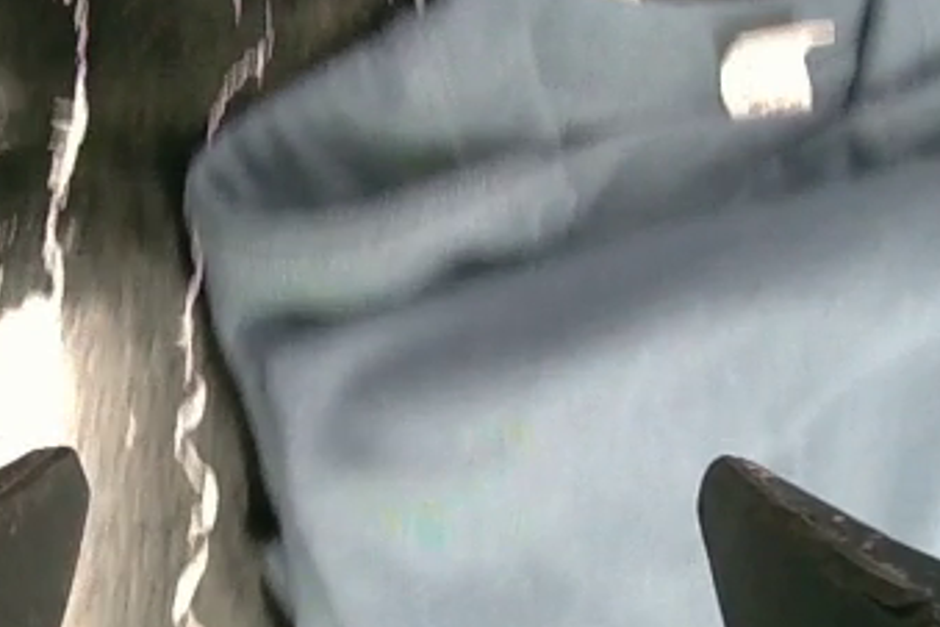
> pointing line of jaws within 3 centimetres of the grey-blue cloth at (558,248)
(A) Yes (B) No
B
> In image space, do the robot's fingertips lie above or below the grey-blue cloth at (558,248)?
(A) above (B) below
B
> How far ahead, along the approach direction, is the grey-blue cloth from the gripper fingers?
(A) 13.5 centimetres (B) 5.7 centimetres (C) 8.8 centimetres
C
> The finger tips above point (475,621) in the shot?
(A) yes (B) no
A
